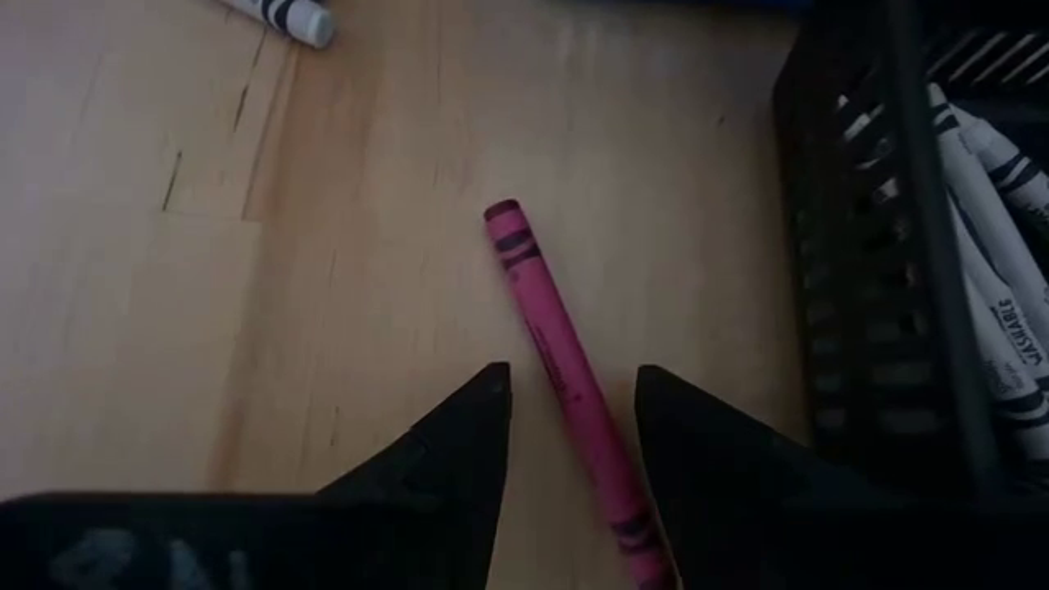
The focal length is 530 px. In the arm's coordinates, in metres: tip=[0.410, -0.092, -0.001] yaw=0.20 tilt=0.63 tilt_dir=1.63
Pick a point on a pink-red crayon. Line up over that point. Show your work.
Pink-red crayon: at (549, 335)
Where the gripper would land: (576, 391)
Error right in the image ≈ -0.006 m
Error up in the image ≈ 0.010 m
Image right, in the arm's axes = (cos(yaw), sin(yaw)) = (cos(0.20), sin(0.20)) = (0.980, 0.199)
Image up, in the arm's axes = (-sin(yaw), cos(yaw)) = (-0.199, 0.980)
Move = error right * image right + error up * image up = -0.006 * (0.980, 0.199) + 0.010 * (-0.199, 0.980) = (-0.008, 0.009) m
Target = tip + move = (0.410, -0.092) + (-0.008, 0.009) = (0.402, -0.083) m
Distance to move = sqrt((-0.008)^2 + 0.009^2) = 0.012 m
Lined up to begin with (within 0.02 m)? 0.012 < 0.02, so yes
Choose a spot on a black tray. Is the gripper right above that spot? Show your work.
Black tray: at (887, 246)
Where the gripper would land: (576, 391)
Error right in the image ≈ 0.045 m
Error up in the image ≈ 0.019 m
Image right, in the arm's axes = (cos(yaw), sin(yaw)) = (cos(0.20), sin(0.20)) = (0.980, 0.199)
Image up, in the arm's axes = (-sin(yaw), cos(yaw)) = (-0.199, 0.980)
Move = error right * image right + error up * image up = 0.045 * (0.980, 0.199) + 0.019 * (-0.199, 0.980) = (0.040, 0.028) m
Target = tip + move = (0.410, -0.092) + (0.040, 0.028) = (0.450, -0.064) m
Distance to move = sqrt(0.040^2 + 0.028^2) = 0.049 m
Lined up (within 0.02 m)? 0.049 >= 0.02, so no
